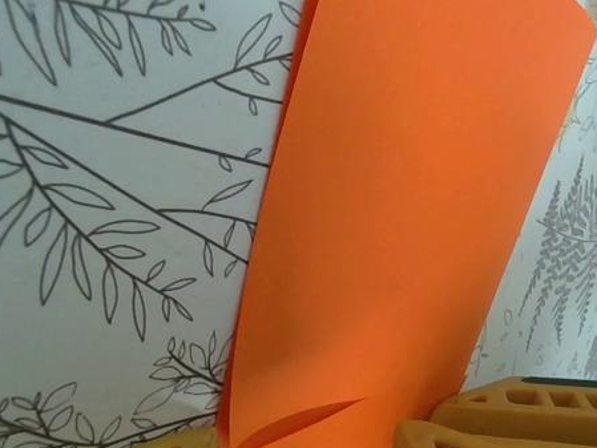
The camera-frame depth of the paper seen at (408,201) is 0.11 metres.
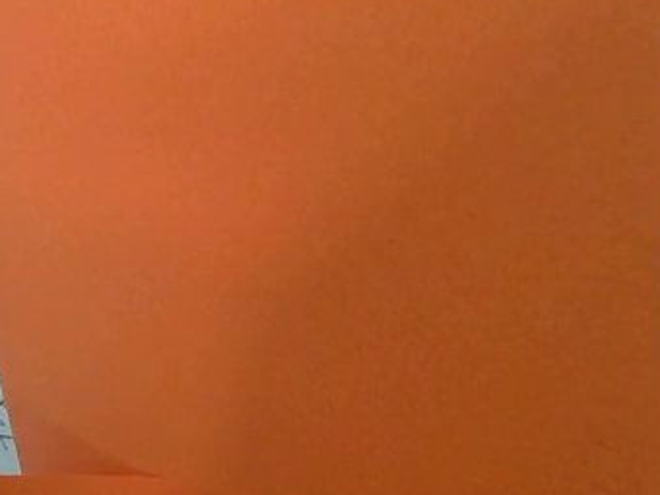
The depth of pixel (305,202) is 0.07 metres.
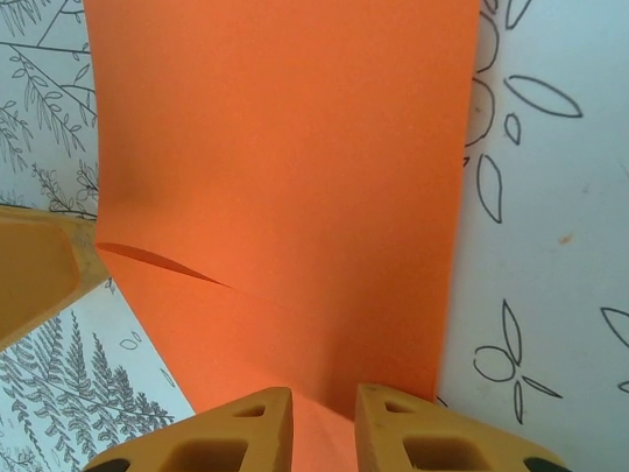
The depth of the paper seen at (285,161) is 0.09 metres.
